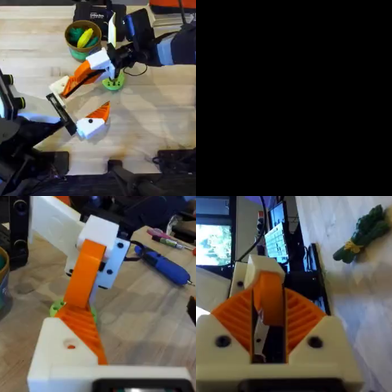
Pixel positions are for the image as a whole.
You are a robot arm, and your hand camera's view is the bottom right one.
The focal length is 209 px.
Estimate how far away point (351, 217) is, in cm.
33.7
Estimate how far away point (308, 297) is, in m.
0.456
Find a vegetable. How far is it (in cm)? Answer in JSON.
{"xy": [363, 235], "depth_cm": 27.0}
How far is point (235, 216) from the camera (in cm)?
307.8
